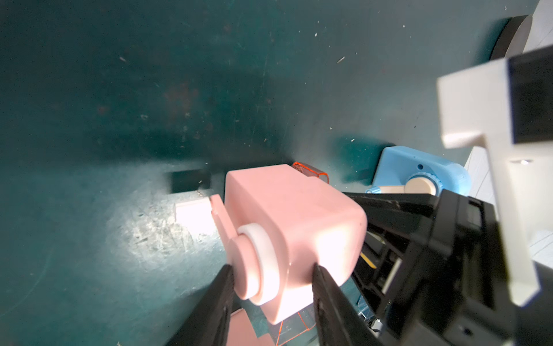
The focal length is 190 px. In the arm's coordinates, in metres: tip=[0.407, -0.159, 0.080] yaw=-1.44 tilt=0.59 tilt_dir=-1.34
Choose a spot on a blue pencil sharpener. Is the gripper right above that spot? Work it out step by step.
Blue pencil sharpener: pixel (419, 176)
Spot straight below the gripper: (274, 278)
Offset right in the image: about 0.191 m
Offset up in the image: about -0.004 m
Image right, in the arm's axes = (cos(yaw), sin(yaw)) = (cos(-1.44), sin(-1.44)) = (0.130, -0.991)
Image up, in the arm's axes = (-sin(yaw), cos(yaw)) = (0.991, 0.130)
Move = offset right * image right + offset up * image up = 0.191 * (0.130, -0.991) + (-0.004) * (0.991, 0.130) = (0.021, -0.190) m
New position = tip + move = (0.407, -0.159) + (0.021, -0.190) = (0.428, -0.349) m
Length of the move = sqrt(0.021^2 + (-0.190)^2) = 0.191 m
Lined up (within 0.02 m)? 0.191 >= 0.02, so no
